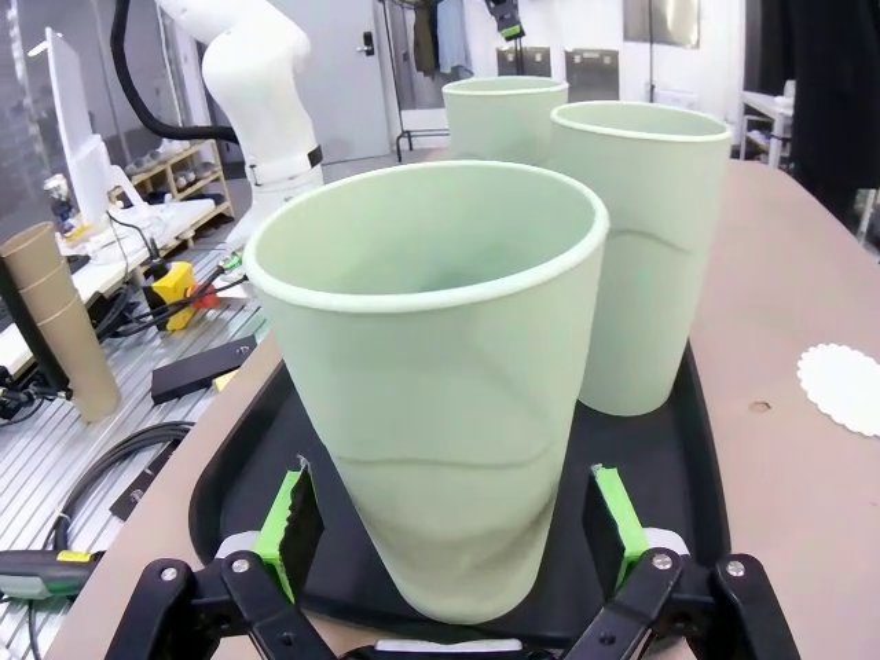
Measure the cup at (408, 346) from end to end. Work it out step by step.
Actual size: about 12.4 cm
Endpoints: (376, 548), (438, 162)
Size in pixels = sqrt((438 - 376)^2 + (548 - 162)^2) = 391 px
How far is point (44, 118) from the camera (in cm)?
186.3
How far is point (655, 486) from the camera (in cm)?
22.7
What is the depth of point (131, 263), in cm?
77.4
